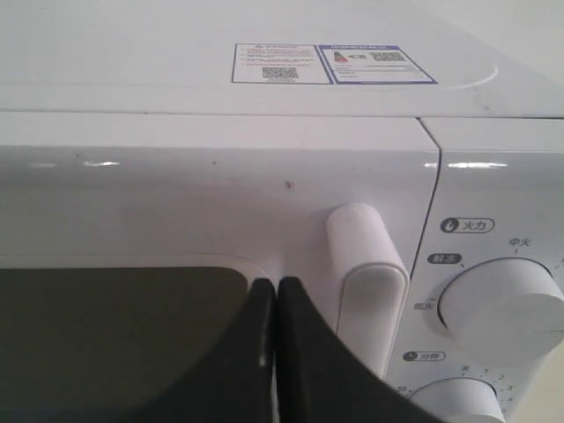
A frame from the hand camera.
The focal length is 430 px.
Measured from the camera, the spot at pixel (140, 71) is 20.5 centimeters away.
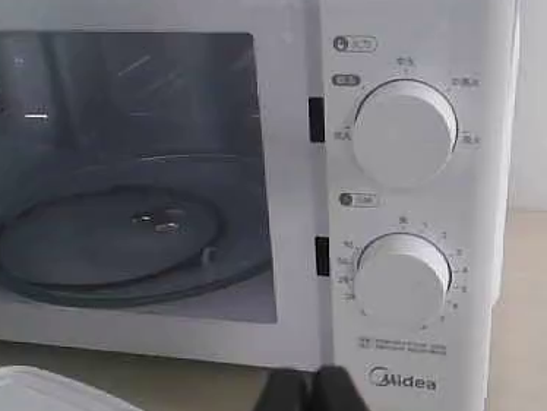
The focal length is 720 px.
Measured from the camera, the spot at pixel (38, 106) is 61.3 centimeters away.
